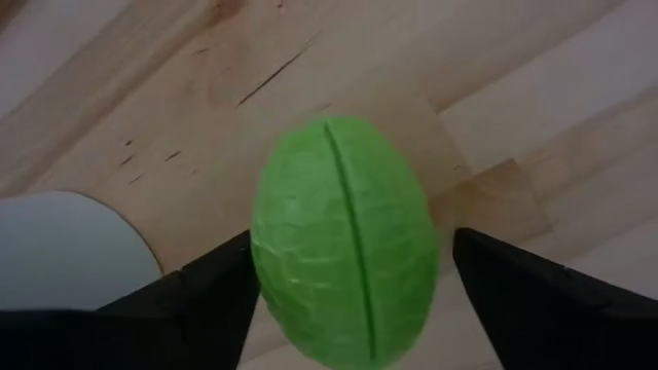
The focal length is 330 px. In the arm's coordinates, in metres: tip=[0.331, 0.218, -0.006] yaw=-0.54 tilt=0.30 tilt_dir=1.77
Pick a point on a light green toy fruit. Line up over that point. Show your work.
Light green toy fruit: pixel (343, 248)
Where the gripper would land: (361, 245)
Offset right in the picture ≈ 0.000 m
Offset up in the picture ≈ 0.009 m
Picture right, in the arm's axes = (cos(yaw), sin(yaw)) = (cos(-0.54), sin(-0.54)) = (0.858, -0.514)
Picture up, in the arm's axes = (-sin(yaw), cos(yaw)) = (0.514, 0.858)
Move = offset right * picture right + offset up * picture up = 0.000 * (0.858, -0.514) + 0.009 * (0.514, 0.858) = (0.005, 0.008) m
Goal = tip + move = (0.331, 0.218) + (0.005, 0.008) = (0.336, 0.226) m
Distance to move = sqrt(0.005^2 + 0.008^2) = 0.009 m
Lined up before moving (within 0.02 m)? 0.009 < 0.02, so yes
